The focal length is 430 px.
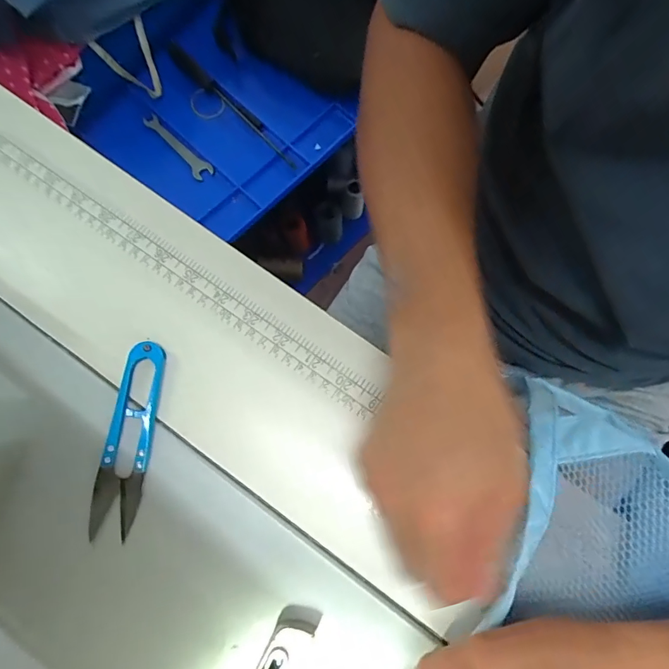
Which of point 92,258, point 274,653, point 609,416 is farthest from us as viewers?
point 609,416

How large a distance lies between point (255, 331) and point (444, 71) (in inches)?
7.76

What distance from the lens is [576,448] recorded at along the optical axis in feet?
0.859

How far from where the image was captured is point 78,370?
28.5 cm

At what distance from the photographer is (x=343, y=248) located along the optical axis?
1.069 metres

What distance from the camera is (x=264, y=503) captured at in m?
0.267

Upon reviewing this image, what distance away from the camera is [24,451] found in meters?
0.269

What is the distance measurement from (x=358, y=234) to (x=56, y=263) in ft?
2.778

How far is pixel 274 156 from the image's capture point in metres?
0.616

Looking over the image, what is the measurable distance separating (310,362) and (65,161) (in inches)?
9.20

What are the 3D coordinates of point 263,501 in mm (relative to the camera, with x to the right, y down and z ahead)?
(-44, 104, 267)

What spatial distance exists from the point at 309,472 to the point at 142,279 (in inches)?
6.86

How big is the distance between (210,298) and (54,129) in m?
0.181

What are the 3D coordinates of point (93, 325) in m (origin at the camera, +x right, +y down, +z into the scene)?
(-0.164, -0.006, 0.291)

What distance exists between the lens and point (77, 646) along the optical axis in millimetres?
243

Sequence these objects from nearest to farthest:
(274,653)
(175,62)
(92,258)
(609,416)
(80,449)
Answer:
(274,653), (80,449), (92,258), (609,416), (175,62)

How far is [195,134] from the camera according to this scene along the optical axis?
0.619 metres

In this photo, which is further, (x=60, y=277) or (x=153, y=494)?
(x=60, y=277)

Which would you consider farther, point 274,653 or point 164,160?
point 164,160

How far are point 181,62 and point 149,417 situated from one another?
55.6 cm

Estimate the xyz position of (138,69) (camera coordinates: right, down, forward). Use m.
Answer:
(-0.303, -0.408, 0.663)

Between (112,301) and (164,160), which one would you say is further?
(164,160)

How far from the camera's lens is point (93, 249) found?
0.302m
